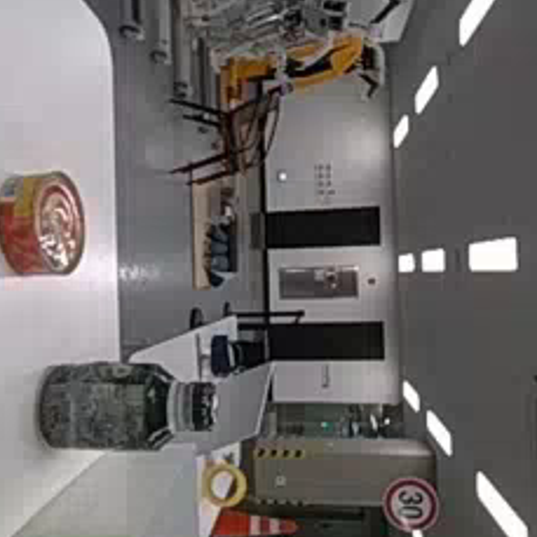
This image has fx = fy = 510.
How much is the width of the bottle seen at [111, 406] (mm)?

Maybe 62 mm.

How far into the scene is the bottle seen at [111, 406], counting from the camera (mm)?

The camera is 375 mm from the bottle seen at [111, 406].

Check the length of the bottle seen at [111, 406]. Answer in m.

Probably 0.133 m.

